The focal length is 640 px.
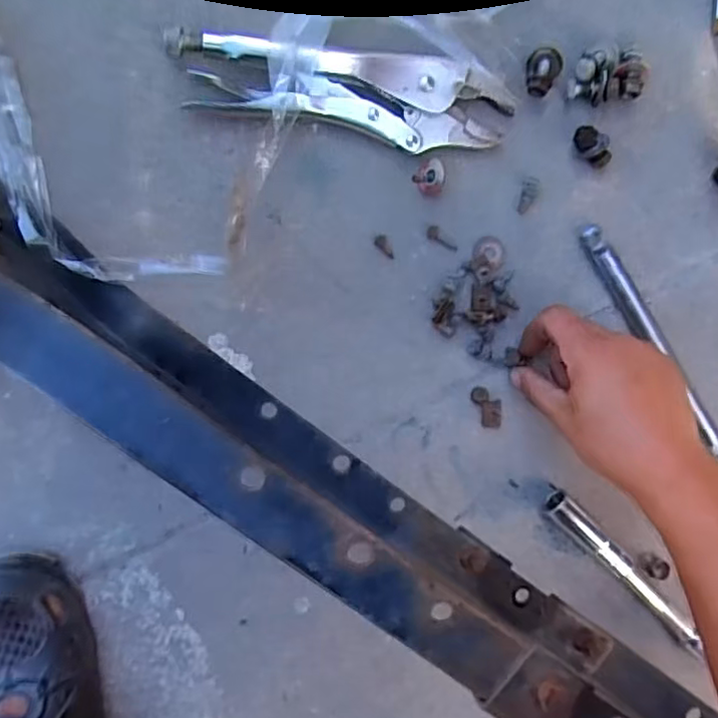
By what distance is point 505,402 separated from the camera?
1.540 feet

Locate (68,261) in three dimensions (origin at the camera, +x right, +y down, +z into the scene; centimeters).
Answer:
(-17.7, -6.0, 39.3)

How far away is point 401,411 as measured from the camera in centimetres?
46.3

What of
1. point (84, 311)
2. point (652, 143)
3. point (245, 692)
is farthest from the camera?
point (245, 692)

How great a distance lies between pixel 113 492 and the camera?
46.1 centimetres

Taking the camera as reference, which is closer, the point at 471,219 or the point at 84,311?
the point at 84,311

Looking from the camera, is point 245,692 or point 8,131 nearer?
point 8,131

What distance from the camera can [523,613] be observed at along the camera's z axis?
1.448ft

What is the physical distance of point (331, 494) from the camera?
1.386ft

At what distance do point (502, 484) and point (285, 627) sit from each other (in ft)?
0.639

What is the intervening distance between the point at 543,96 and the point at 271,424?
0.931 feet

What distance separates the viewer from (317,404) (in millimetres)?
454

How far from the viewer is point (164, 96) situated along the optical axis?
1.379ft

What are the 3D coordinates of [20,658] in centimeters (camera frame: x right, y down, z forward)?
(-22.9, 20.2, 43.4)

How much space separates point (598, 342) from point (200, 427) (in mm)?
245

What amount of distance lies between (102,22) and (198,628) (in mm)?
420

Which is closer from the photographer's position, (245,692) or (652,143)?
(652,143)

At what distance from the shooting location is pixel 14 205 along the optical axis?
1.312 feet

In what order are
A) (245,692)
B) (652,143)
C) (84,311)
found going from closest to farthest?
(84,311) < (652,143) < (245,692)

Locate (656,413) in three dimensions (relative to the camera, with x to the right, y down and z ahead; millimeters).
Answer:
(174, 32, 377)

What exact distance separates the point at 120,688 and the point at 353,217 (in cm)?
38.5

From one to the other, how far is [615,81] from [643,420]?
22.3 cm

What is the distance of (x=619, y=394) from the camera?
373 millimetres
